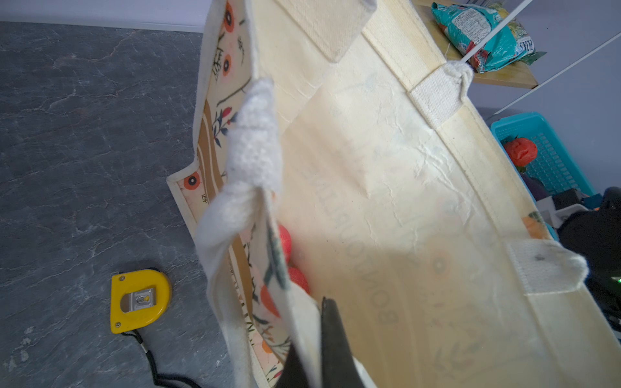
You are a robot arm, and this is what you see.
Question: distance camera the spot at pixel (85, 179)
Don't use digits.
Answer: Twenty-eight centimetres

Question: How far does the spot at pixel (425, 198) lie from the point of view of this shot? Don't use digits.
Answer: Twenty-three centimetres

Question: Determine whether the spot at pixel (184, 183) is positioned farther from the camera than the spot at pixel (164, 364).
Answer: Yep

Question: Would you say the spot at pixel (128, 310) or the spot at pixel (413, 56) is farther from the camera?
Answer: The spot at pixel (128, 310)

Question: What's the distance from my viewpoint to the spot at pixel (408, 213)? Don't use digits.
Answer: Twenty-four centimetres

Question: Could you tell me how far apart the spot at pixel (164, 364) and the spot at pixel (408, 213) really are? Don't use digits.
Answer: Thirty-two centimetres

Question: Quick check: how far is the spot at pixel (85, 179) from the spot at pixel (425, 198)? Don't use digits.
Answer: Forty-two centimetres

